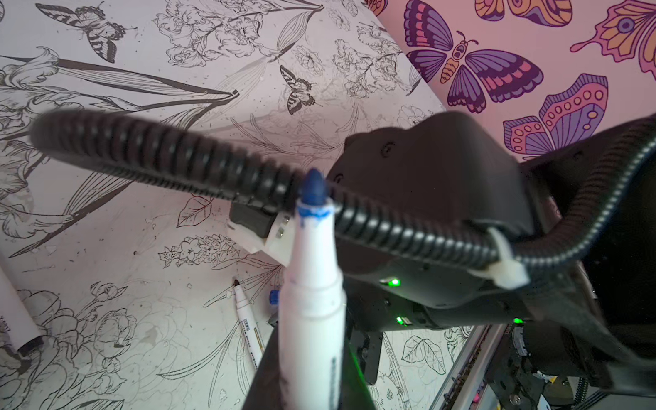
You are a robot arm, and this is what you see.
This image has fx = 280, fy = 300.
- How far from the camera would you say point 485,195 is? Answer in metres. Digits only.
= 0.09
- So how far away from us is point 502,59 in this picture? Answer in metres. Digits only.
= 0.57
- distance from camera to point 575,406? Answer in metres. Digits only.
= 0.43
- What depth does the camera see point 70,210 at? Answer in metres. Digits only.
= 0.23
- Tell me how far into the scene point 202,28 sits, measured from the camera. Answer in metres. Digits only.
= 0.38
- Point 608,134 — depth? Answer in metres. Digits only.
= 0.12
